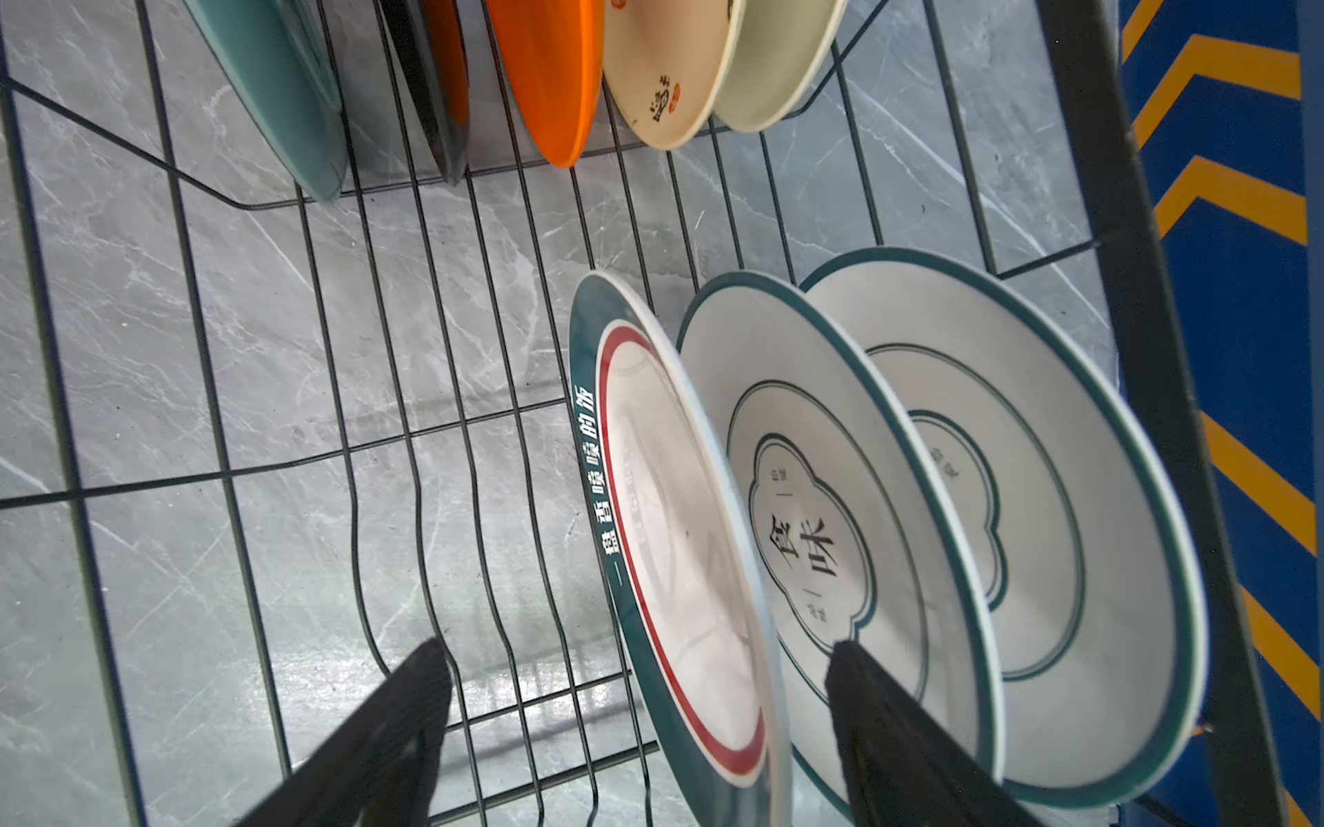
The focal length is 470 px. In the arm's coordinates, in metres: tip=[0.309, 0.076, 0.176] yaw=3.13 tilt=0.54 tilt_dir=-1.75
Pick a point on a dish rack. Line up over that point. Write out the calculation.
Dish rack: at (535, 713)
Spot straight below the gripper: (613, 525)
Gap right in the image ~ -0.040 m
Gap up in the image ~ -0.096 m
Image right, in the arm's axes = (cos(yaw), sin(yaw)) = (cos(3.13), sin(3.13)) = (-1.000, 0.012)
Image up, in the arm's axes = (-sin(yaw), cos(yaw)) = (-0.012, -1.000)
Move = gap right * image right + gap up * image up = -0.040 * (-1.000, 0.012) + (-0.096) * (-0.012, -1.000) = (0.041, 0.096) m
Goal = tip + move = (0.309, 0.076) + (0.041, 0.096) = (0.350, 0.172) m
Distance to move = sqrt(0.041**2 + 0.096**2) = 0.104 m
Lined up to begin with (within 0.02 m)? 0.104 >= 0.02, so no
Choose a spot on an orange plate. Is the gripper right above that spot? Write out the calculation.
Orange plate: at (554, 64)
Spot straight below the gripper: (613, 525)
Gap right in the image ~ -0.026 m
Gap up in the image ~ 0.181 m
Image right, in the arm's axes = (cos(yaw), sin(yaw)) = (cos(3.13), sin(3.13)) = (-1.000, 0.012)
Image up, in the arm's axes = (-sin(yaw), cos(yaw)) = (-0.012, -1.000)
Move = gap right * image right + gap up * image up = -0.026 * (-1.000, 0.012) + 0.181 * (-0.012, -1.000) = (0.024, -0.181) m
Goal = tip + move = (0.309, 0.076) + (0.024, -0.181) = (0.333, -0.105) m
Distance to move = sqrt(0.024**2 + (-0.181)**2) = 0.183 m
Lined up (within 0.02 m)? 0.183 >= 0.02, so no
